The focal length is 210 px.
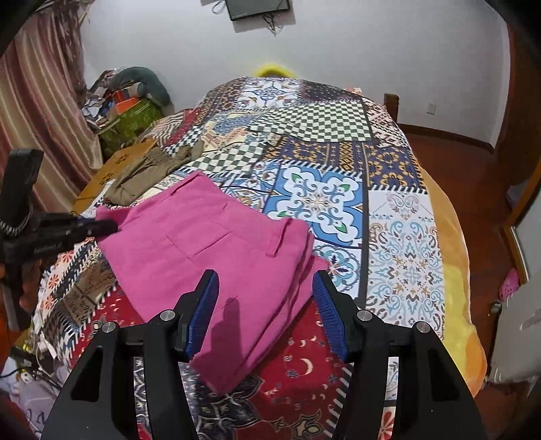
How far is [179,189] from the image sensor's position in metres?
0.251

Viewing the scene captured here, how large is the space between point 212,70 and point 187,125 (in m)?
1.046

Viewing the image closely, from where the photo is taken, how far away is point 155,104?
141.8 centimetres

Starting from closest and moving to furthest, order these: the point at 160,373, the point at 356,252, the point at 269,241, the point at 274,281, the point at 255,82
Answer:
1. the point at 160,373
2. the point at 274,281
3. the point at 269,241
4. the point at 356,252
5. the point at 255,82

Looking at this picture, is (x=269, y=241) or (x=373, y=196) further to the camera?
(x=373, y=196)

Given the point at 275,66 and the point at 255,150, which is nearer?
the point at 255,150

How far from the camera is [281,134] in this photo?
1.387 ft

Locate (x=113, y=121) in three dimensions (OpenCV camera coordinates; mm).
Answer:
(-1179, -808, 1162)

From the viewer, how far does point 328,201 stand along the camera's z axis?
28.6cm

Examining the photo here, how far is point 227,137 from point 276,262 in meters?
0.371

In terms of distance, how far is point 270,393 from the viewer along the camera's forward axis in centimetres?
12.1

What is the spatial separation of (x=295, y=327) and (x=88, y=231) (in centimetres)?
23.3

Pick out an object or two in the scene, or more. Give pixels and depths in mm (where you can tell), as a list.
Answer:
- yellow blanket (450, 271)
- pink pants (210, 250): 188 mm
- striped curtain (41, 102)

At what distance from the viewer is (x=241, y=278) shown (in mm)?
159

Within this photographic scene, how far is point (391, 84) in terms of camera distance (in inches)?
41.40

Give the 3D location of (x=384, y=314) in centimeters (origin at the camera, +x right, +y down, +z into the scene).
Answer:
(11.8, 8.7, 16.6)

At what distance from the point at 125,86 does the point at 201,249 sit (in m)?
1.869

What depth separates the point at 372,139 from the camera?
1.207ft
